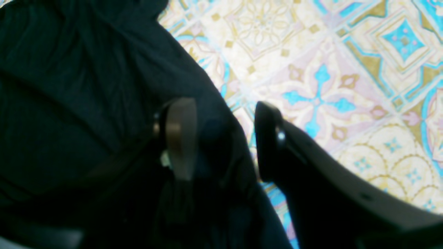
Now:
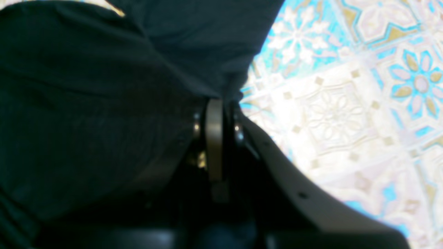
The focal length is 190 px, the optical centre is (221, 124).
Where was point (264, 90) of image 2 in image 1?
[194, 18]
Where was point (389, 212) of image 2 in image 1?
[325, 92]
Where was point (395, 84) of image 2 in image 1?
out of view
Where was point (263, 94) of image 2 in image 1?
[194, 23]
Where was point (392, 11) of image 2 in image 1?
out of view
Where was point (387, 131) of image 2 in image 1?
[312, 21]
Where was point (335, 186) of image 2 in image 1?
[273, 83]
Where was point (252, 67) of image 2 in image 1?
[179, 1]
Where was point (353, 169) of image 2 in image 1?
[287, 64]
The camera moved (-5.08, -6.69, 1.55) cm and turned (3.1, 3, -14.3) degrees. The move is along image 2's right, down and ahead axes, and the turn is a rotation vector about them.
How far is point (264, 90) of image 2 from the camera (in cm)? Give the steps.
Match in image 1: (194, 18)
Lens distortion: small
With the camera's turn undone = (194, 18) rotated by (-3.1, -3, 14.3) degrees = (210, 26)
Shift in y = 26 - 90 = -64 px
Pixels from centre = 26 - 124 = -98 px
Depth = (focal length * move down - pixels from centre * move ahead) / shift = (190 * (-6.69) - (-98) * 1.55) / (-64) = (-1271.1 - (-151.9)) / (-64) = -1119.2 / (-64) = 17.5 cm
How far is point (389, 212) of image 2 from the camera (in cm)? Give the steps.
Match in image 1: (325, 92)
Lens distortion: small
With the camera's turn undone = (325, 92) rotated by (-3.1, -3, 14.3) degrees = (315, 128)
Shift in y = 128 - 212 = -84 px
Pixels from centre = 128 - 124 = 4 px
Depth = (focal length * move down - pixels from centre * move ahead) / shift = (190 * (-6.69) - 4 * 1.55) / (-84) = (-1271.1 - 6.2) / (-84) = -1277.3 / (-84) = 15.2 cm
